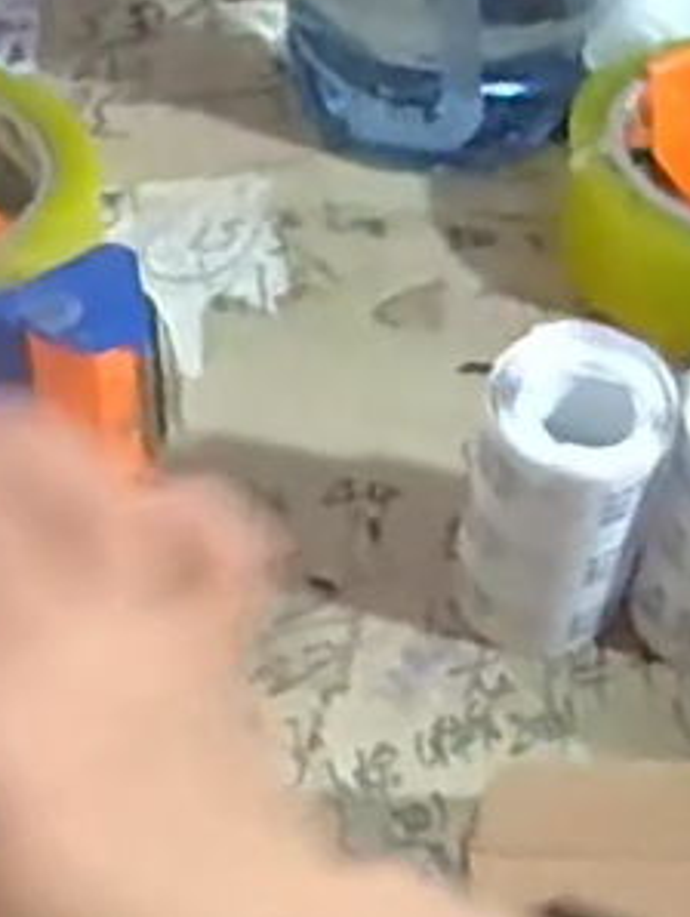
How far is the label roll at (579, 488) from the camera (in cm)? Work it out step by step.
Endpoints: (600, 323), (521, 653)
Real size ≈ 9.3 cm
Size in the image = √((600 - 521)² + (653 - 323)²) = 339 px
Focal length ≈ 1720 px
Distance = focal length × real size / size in the image = 1720 × 9.3 / 339 = 47.2 cm
